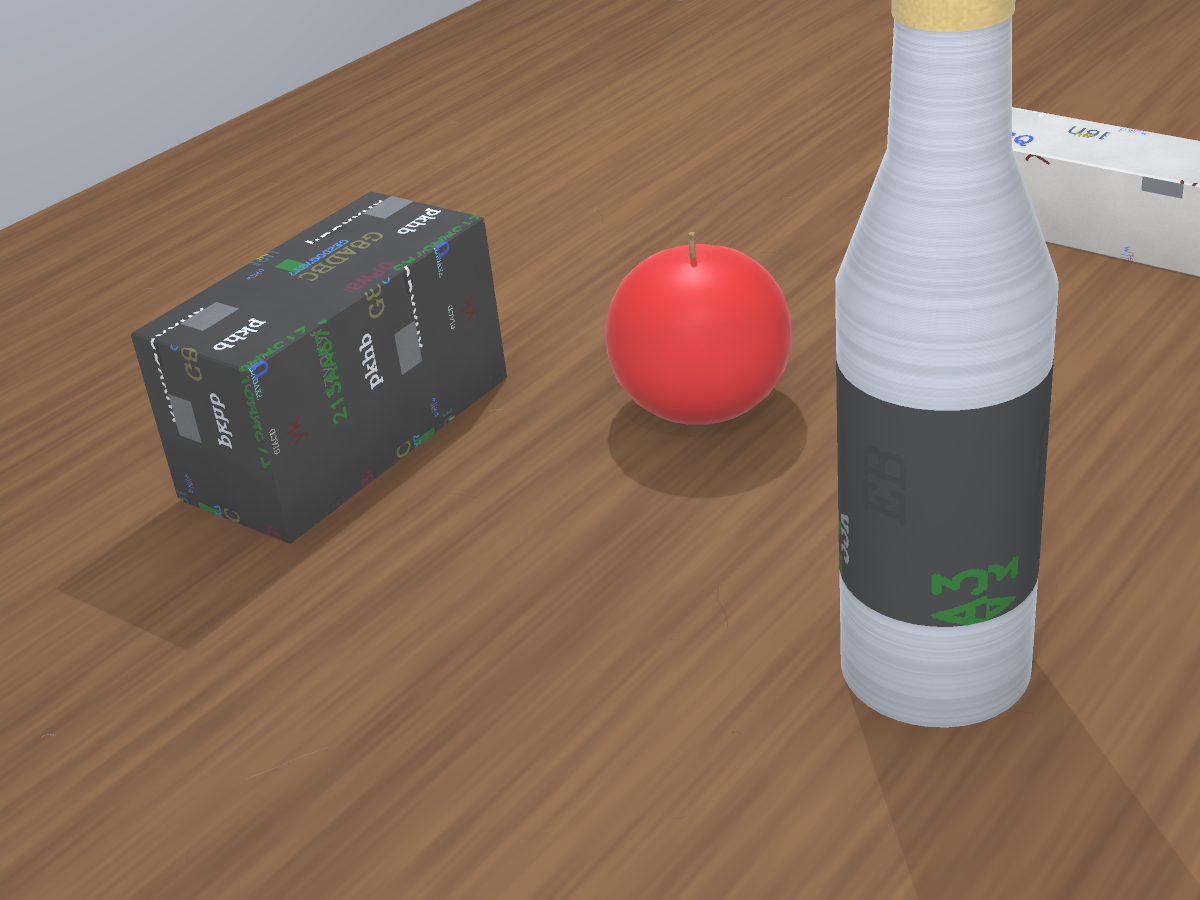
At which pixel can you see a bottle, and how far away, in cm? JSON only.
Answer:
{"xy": [944, 385], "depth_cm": 43.2}

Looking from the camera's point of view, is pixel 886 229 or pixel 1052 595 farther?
pixel 1052 595

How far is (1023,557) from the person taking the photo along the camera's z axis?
18.65 inches

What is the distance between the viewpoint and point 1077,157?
0.727m

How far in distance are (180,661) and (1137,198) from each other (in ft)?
1.470

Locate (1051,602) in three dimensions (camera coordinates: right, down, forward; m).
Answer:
(0.150, 0.051, 0.543)

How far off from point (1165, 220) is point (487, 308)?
11.73 inches

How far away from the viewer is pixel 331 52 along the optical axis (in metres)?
1.113

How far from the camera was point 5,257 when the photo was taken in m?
0.847

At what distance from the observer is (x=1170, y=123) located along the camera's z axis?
851mm

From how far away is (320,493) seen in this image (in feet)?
2.024

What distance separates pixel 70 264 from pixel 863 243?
525 mm

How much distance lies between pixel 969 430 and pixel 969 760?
0.109m

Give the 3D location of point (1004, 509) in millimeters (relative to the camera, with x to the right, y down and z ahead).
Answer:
(113, 17, 458)

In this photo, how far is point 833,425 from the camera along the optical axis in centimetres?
64.4

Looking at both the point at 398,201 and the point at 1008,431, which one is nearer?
the point at 1008,431

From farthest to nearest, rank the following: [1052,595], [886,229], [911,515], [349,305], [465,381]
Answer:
[465,381]
[349,305]
[1052,595]
[911,515]
[886,229]

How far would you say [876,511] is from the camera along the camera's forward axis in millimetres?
466
